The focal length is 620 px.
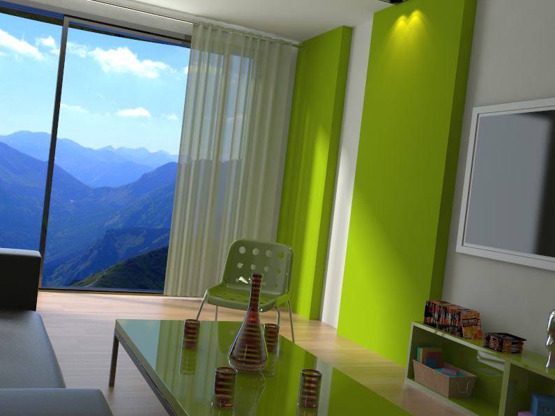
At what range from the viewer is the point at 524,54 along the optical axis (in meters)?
3.65

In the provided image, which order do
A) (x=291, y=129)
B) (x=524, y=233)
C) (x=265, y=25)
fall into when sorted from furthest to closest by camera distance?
1. (x=291, y=129)
2. (x=265, y=25)
3. (x=524, y=233)

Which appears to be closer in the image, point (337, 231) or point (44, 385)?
point (44, 385)

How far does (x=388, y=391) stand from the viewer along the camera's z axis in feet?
12.0

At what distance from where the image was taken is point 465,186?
3957mm

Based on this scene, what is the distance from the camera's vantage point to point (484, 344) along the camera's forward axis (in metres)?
3.44

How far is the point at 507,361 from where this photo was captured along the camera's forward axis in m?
3.18

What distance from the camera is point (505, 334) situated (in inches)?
134

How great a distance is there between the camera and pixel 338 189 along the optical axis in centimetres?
548

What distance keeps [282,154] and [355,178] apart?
1.43 m

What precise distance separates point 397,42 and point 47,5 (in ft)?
9.78

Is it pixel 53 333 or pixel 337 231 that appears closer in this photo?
pixel 53 333

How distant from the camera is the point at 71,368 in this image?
338 centimetres

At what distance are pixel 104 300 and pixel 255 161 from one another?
1.92 m

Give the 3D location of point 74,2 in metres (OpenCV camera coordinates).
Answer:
(-1.77, -1.80, 5.39)

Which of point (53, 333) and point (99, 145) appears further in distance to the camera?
point (99, 145)

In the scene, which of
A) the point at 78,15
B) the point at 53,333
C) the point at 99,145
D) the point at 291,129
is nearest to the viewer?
the point at 53,333

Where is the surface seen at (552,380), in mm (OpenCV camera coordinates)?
(1428, 894, 3216)

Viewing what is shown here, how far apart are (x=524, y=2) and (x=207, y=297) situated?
8.52 ft

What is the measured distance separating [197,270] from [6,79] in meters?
6.93

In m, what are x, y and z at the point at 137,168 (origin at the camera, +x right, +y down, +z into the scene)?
(-2.65, -0.75, 11.70)

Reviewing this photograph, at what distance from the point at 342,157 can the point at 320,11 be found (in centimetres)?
125

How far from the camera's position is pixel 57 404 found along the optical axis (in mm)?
1181
